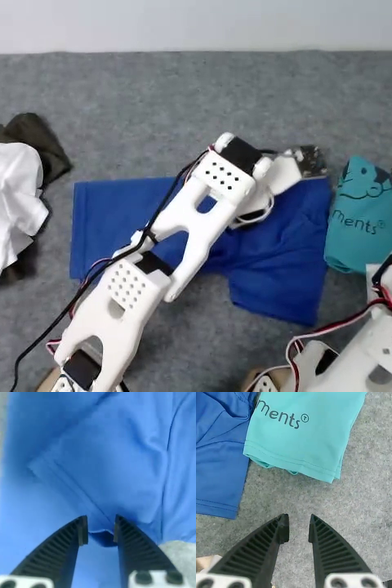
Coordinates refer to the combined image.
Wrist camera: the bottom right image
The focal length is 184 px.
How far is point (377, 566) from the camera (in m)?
0.321
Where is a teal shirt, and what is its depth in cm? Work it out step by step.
Location: (302, 436)
Endpoints: (252, 415), (348, 437)
Size in the image = sqrt((348 - 252)^2 + (437 - 415)^2) = 98 px
Real size ≈ 13.5 cm
Depth = focal length * real size / size in the image = 184 * 13.5 / 98 = 25.3 cm
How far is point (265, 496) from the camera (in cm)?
26.2
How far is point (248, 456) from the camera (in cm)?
23.4
